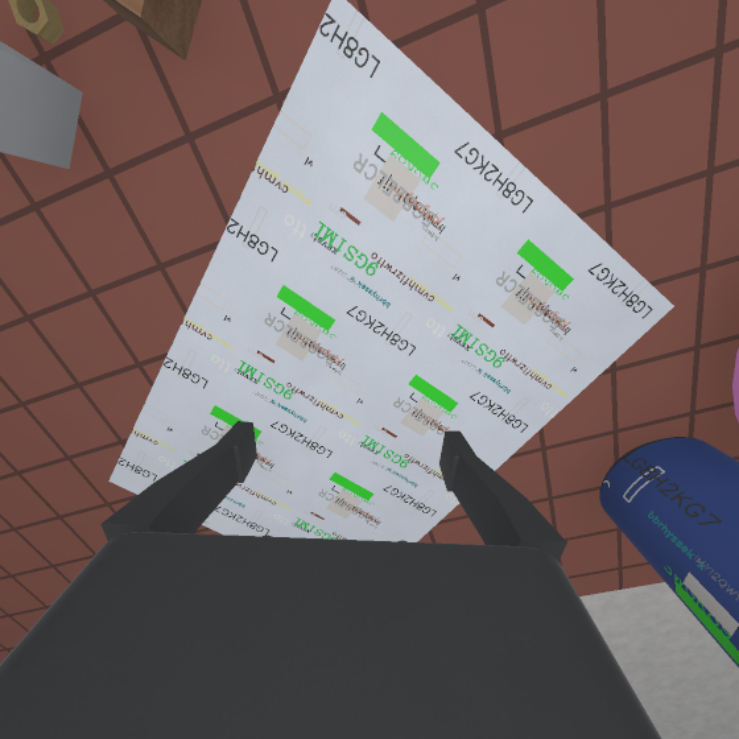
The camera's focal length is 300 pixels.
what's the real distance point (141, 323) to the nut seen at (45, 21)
4.7 inches.
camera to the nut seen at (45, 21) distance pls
4.6 inches.
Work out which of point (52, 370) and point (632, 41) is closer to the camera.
Point (632, 41).
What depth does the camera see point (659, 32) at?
4.7 inches.
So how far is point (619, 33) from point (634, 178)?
2.1 inches.
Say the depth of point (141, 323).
6.6 inches.
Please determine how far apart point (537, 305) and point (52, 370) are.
11.1 inches.
